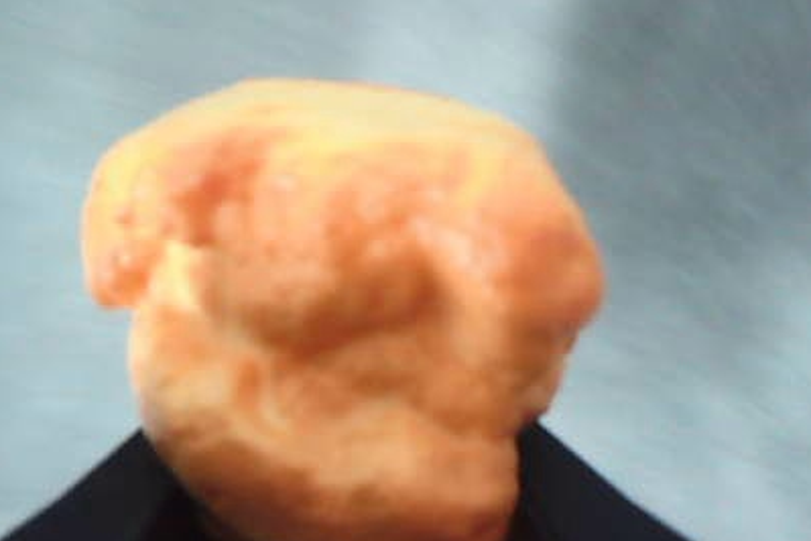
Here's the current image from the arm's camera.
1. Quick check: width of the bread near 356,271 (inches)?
Approximately 1.9 in.
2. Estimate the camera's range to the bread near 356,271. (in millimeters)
Its depth is about 78 mm.
